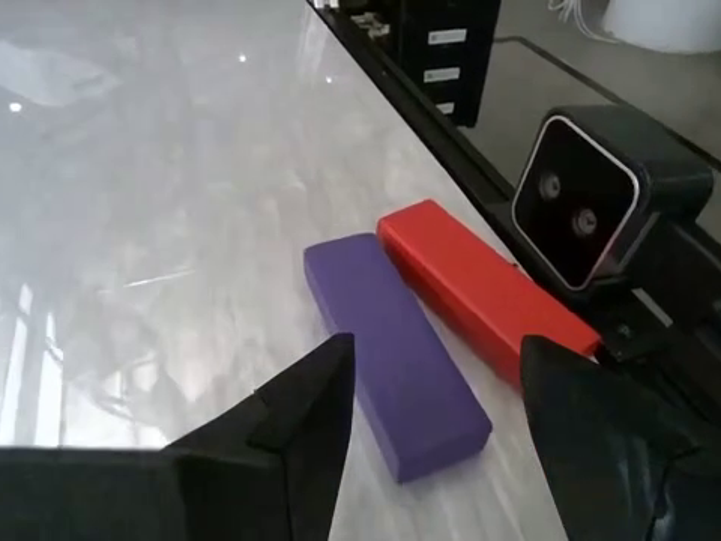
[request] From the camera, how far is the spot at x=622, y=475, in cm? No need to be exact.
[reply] 6
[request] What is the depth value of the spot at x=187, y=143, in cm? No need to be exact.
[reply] 23
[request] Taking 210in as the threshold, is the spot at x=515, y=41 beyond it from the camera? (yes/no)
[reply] no
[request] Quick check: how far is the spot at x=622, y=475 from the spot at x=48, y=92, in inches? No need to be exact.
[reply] 12
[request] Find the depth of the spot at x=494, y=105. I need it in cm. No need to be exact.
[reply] 198
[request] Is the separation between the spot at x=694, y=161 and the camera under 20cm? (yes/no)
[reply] yes
